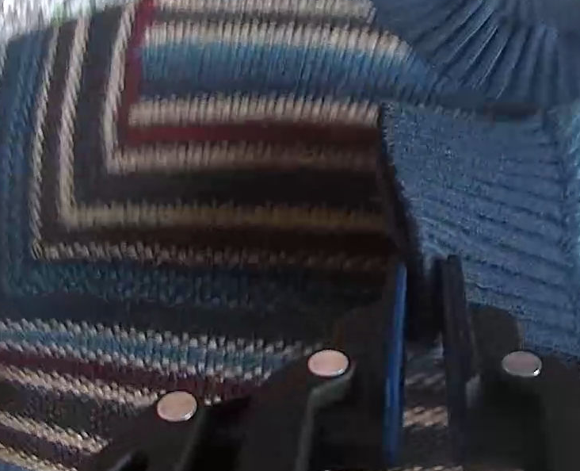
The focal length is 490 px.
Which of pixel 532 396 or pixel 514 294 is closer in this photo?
pixel 532 396

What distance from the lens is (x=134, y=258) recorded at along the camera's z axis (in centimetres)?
19.4

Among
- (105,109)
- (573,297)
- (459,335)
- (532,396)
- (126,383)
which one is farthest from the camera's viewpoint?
(105,109)

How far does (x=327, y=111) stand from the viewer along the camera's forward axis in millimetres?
194

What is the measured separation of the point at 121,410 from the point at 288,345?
0.247 ft

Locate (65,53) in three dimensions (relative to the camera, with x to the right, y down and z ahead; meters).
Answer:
(-0.121, -0.085, 0.220)

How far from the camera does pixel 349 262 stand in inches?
7.15

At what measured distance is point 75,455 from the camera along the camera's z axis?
179 millimetres

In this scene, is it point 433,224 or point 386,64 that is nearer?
point 433,224

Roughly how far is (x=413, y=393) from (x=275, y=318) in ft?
0.187

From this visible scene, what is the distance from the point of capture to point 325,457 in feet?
0.241

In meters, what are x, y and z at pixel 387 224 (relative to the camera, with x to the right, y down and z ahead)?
(0.035, -0.004, 0.172)

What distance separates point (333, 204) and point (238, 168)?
0.042m

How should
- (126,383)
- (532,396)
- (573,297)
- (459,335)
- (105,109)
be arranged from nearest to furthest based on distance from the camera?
(532,396), (459,335), (573,297), (126,383), (105,109)

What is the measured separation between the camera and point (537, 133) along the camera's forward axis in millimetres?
169

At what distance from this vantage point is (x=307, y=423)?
0.231 feet

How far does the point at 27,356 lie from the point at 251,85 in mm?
156

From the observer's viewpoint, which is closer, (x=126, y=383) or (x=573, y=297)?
(x=573, y=297)

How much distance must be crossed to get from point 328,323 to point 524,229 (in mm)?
80

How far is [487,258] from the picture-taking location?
0.159m

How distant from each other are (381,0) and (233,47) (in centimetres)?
7.1

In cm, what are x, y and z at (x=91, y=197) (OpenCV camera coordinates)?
(-8.8, -1.3, 20.2)

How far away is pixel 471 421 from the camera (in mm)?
73
